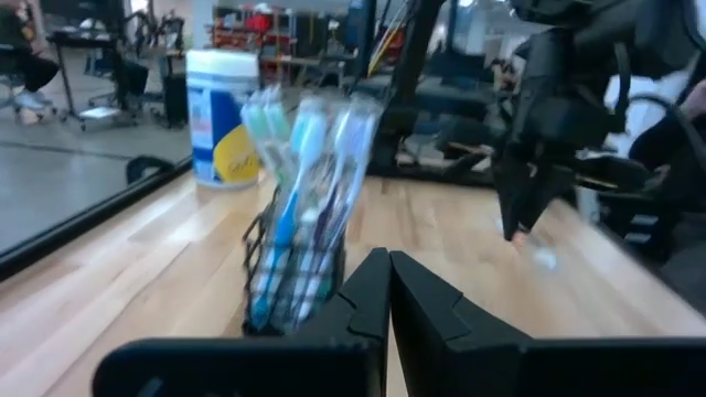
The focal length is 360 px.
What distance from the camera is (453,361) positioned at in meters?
0.06

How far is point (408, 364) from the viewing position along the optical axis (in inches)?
3.19

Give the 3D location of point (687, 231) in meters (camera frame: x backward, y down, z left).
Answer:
(-0.821, 0.065, -0.771)

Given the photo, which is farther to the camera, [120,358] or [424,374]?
[424,374]

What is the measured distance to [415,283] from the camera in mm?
81

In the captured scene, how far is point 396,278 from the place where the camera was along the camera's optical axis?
8.8 cm

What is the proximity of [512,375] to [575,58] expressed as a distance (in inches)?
14.25

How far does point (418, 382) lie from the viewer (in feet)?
0.25

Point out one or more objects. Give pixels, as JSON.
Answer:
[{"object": "black wire-mesh caddy", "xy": [292, 265]}]

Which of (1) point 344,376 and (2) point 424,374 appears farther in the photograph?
(2) point 424,374

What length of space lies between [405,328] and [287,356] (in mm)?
54

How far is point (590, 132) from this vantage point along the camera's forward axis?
29.3 cm

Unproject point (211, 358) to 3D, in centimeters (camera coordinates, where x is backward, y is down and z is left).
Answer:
(-3.5, 1.5, 1.4)

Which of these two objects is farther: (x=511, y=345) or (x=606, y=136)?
(x=606, y=136)

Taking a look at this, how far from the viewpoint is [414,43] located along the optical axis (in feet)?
1.91

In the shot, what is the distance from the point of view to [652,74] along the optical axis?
0.28 metres

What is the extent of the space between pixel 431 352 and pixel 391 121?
0.64 metres
